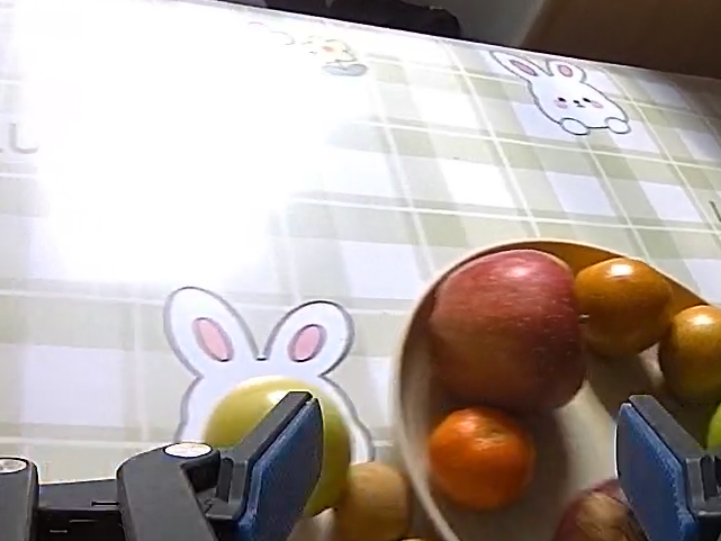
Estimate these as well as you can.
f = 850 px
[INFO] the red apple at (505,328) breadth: 5.4 centimeters
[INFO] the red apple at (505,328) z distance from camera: 29.3 centimeters
